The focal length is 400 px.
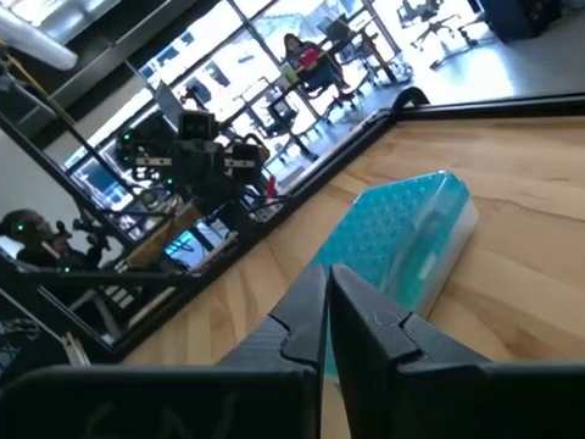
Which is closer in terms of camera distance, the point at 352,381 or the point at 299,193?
the point at 352,381

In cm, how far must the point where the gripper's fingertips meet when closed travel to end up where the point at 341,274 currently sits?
1.4

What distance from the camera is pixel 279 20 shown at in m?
4.008

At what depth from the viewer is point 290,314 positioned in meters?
0.075

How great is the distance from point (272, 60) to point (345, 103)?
88.9cm

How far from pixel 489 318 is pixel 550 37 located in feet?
11.307

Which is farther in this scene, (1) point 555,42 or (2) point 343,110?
(2) point 343,110

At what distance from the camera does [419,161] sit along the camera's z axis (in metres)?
0.557

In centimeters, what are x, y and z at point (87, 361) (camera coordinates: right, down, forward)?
(-36.1, 25.0, 69.7)

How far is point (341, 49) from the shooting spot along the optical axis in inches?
162.59

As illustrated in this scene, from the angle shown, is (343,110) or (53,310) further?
(343,110)

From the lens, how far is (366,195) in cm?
43.8

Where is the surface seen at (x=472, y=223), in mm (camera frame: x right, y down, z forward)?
(166, 4, 362)

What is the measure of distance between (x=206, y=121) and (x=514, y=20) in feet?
11.466

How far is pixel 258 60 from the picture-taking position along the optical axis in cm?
411.7

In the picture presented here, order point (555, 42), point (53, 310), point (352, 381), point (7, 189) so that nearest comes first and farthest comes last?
1. point (352, 381)
2. point (53, 310)
3. point (555, 42)
4. point (7, 189)

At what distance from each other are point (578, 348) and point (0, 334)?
82.2 centimetres

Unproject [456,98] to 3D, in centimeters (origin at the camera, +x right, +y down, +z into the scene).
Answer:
(132.3, -97.8, 316.6)

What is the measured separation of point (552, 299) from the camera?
258 millimetres

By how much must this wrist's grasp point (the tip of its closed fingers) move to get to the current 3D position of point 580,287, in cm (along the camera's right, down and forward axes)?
(17.5, 2.5, 14.2)

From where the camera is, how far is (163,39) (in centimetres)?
400.1

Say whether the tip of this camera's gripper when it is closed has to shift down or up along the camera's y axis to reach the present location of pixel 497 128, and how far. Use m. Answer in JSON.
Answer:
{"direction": "up", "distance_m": 0.131}

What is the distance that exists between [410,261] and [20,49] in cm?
408.9

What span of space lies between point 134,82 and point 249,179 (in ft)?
13.145

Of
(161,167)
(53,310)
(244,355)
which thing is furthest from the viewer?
(53,310)

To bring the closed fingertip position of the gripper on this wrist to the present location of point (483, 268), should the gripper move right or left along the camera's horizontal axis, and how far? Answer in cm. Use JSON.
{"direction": "right", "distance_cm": 14.4}

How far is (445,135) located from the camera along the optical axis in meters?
0.571
